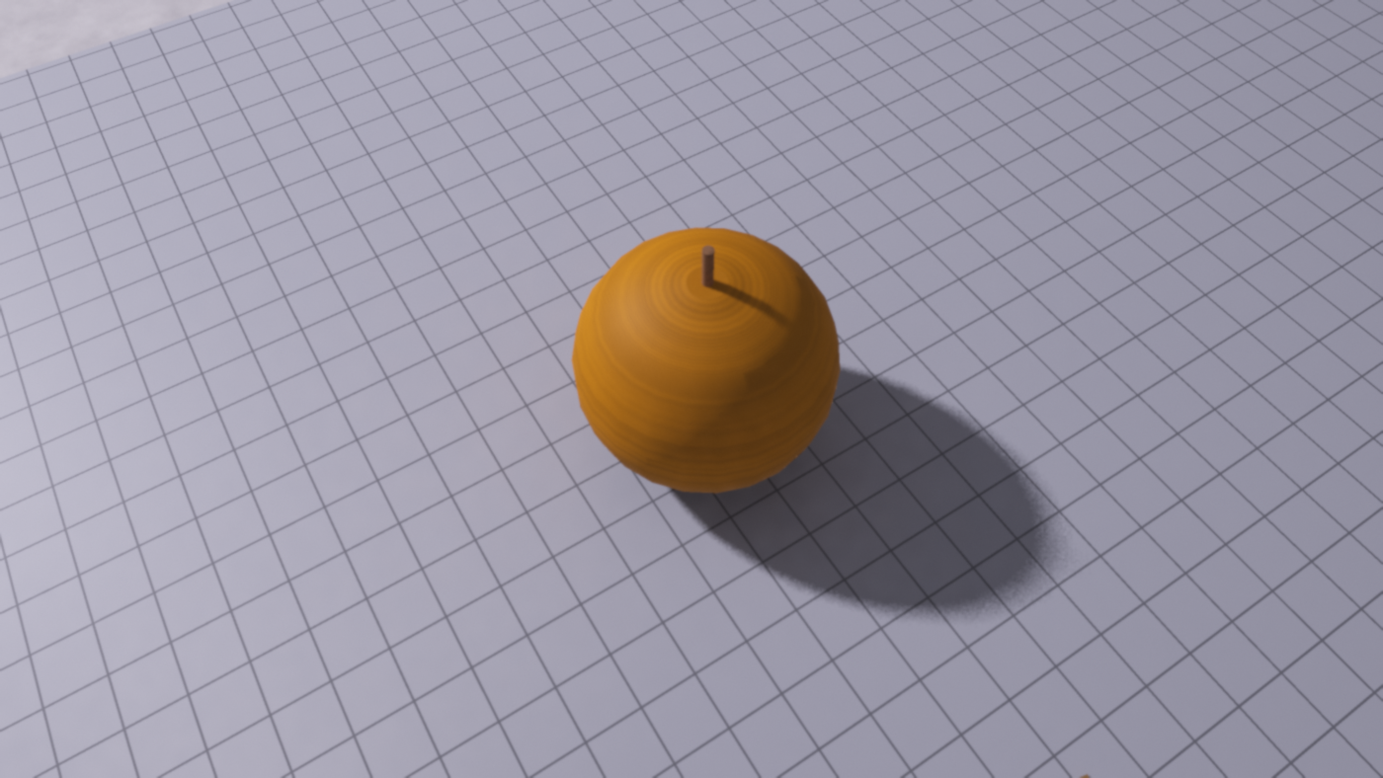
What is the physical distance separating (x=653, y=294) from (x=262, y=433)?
0.12 meters

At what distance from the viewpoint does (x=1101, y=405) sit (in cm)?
25.0

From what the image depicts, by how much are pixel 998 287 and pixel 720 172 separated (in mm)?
91

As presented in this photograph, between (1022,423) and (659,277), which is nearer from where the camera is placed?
(659,277)

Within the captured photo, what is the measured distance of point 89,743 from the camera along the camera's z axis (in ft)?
0.67

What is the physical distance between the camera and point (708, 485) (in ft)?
0.69

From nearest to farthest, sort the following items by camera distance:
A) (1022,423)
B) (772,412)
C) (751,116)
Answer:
(772,412) → (1022,423) → (751,116)

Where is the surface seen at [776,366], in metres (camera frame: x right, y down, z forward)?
(0.018, -0.005, 0.196)

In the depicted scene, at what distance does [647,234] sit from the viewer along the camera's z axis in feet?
0.93

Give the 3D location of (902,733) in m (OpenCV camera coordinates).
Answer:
(0.045, 0.074, 0.205)

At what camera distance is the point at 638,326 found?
0.647 feet

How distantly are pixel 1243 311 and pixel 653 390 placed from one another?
17.8 cm

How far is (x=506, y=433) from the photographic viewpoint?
245 millimetres

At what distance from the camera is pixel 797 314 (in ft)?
0.66

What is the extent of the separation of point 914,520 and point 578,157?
0.15 metres

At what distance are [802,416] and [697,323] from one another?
31 millimetres

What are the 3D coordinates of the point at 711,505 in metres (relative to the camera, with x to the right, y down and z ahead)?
(0.005, 0.029, 0.234)

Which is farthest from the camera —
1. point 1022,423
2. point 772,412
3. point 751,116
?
point 751,116

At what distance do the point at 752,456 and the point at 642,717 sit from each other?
6.2 cm

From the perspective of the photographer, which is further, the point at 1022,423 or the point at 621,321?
the point at 1022,423

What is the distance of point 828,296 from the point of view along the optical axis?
0.27m

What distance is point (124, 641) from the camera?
0.707 feet
